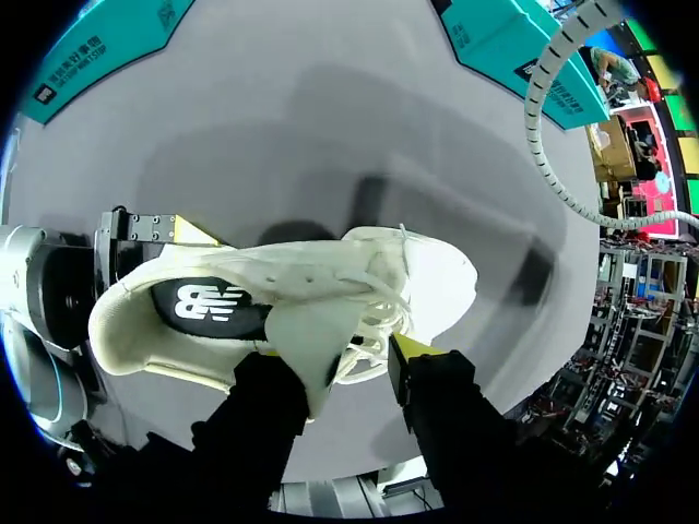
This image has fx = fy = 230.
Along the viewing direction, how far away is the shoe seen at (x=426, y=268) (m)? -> around 0.161 meters
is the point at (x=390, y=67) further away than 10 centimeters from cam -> yes
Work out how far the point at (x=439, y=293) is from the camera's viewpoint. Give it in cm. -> around 16.6 centimeters
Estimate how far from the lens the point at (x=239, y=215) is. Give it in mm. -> around 178 millimeters
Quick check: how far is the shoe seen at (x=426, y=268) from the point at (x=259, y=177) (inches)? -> around 6.1 inches
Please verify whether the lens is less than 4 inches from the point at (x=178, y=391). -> no
